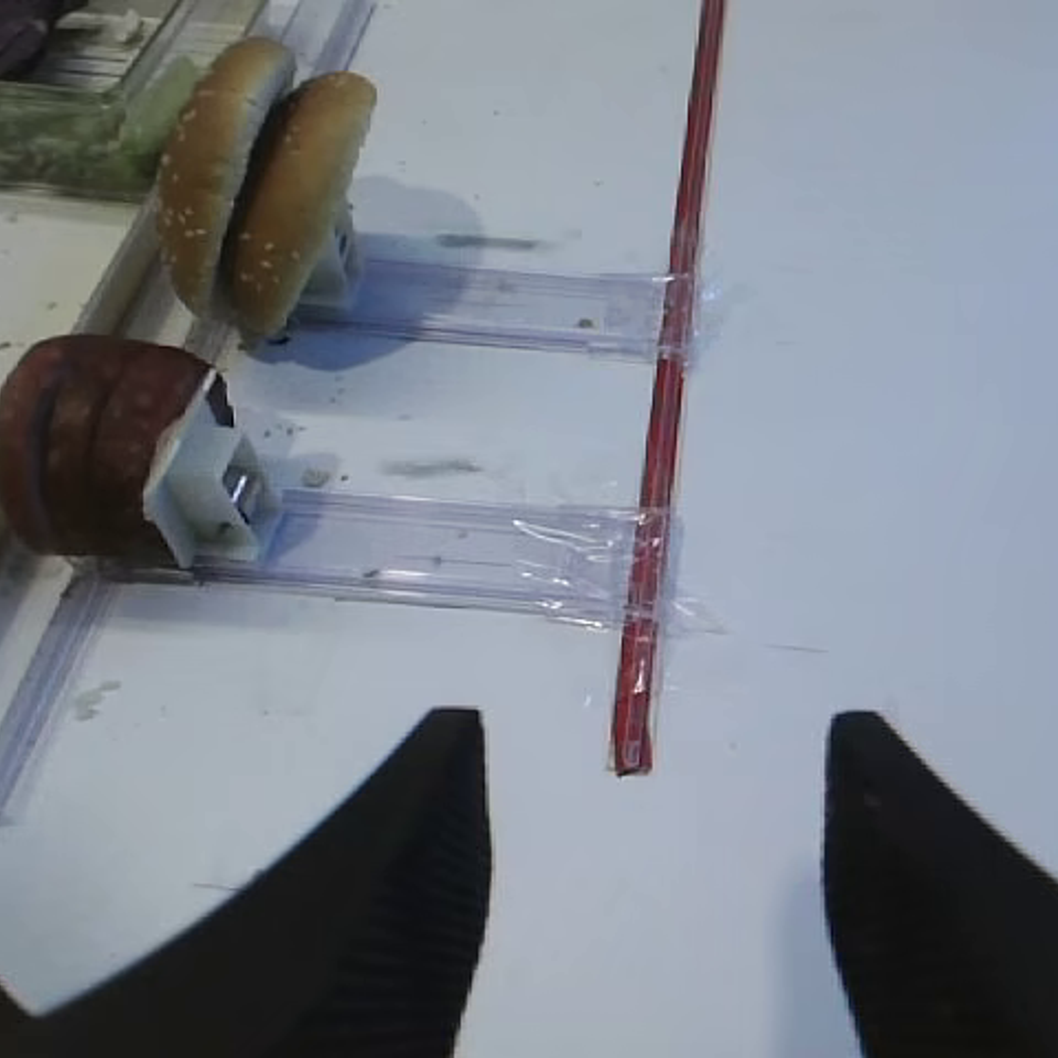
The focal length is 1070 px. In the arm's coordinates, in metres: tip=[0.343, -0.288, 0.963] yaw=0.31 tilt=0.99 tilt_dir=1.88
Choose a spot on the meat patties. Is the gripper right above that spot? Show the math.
Meat patties: pixel (93, 439)
Spot straight below the gripper: (654, 987)
Offset right in the image ≈ -0.135 m
Offset up in the image ≈ 0.113 m
Image right, in the arm's axes = (cos(yaw), sin(yaw)) = (cos(0.31), sin(0.31)) = (0.952, 0.305)
Image up, in the arm's axes = (-sin(yaw), cos(yaw)) = (-0.305, 0.952)
Move = offset right * image right + offset up * image up = -0.135 * (0.952, 0.305) + 0.113 * (-0.305, 0.952) = (-0.163, 0.066) m
Goal = tip + move = (0.343, -0.288) + (-0.163, 0.066) = (0.180, -0.222) m
Distance to move = sqrt((-0.163)^2 + 0.066^2) = 0.176 m
Lined up (within 0.02 m)? 0.176 >= 0.02, so no
